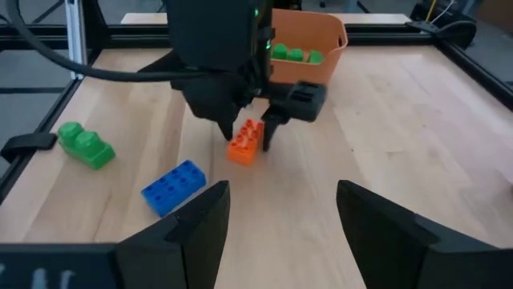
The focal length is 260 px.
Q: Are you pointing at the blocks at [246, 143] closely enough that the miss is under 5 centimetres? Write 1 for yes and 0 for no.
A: 0
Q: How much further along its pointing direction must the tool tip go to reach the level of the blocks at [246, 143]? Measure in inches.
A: Around 8.3 inches
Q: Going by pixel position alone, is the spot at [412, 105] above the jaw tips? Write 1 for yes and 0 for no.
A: 1
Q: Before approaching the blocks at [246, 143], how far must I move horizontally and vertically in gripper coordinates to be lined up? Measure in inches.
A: 1.0 inches to the left, then 2.2 inches down
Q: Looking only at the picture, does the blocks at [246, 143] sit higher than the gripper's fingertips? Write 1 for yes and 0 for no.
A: 1
